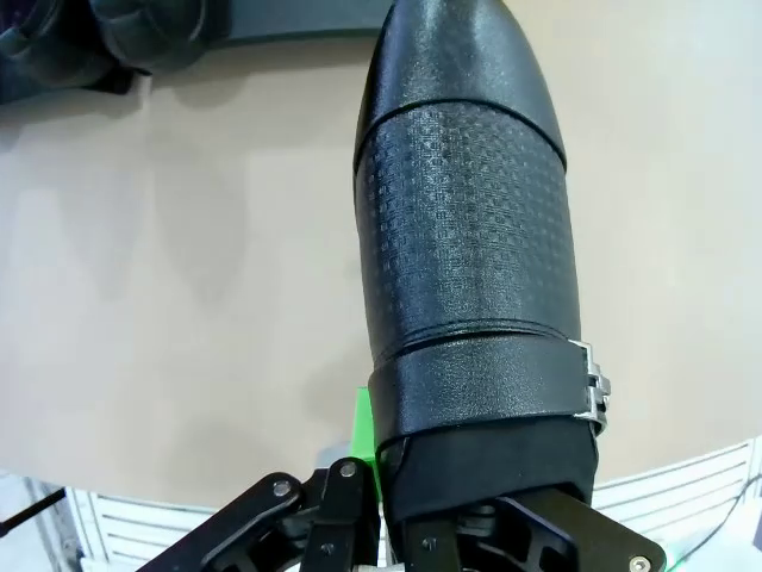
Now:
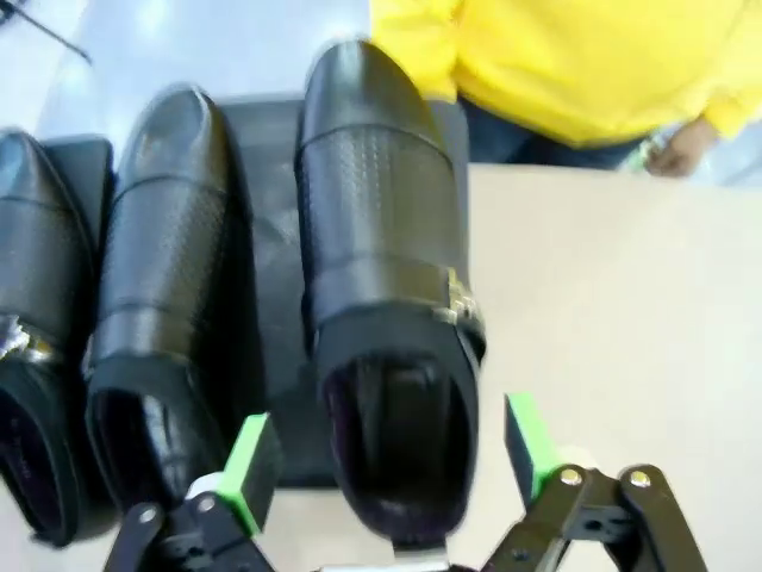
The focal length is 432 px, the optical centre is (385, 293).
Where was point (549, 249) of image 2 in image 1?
out of view
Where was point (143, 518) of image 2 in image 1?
on the gripper
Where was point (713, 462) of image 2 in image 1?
[704, 165]
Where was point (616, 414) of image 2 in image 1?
[577, 68]
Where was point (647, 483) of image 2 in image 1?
on the gripper
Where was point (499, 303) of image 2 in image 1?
out of view
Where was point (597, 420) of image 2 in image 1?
[556, 67]
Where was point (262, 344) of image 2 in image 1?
out of view
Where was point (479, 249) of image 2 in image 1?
out of view
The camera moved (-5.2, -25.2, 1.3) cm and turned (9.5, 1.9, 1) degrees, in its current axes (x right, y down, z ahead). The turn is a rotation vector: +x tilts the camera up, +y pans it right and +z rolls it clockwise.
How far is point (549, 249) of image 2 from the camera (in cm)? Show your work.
In image 1: out of view, so can't triangulate
Depth ≈ 35.6 cm
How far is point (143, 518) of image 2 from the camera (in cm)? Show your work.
In image 1: it moves with the camera, so can't triangulate
Depth ≈ 8.9 cm
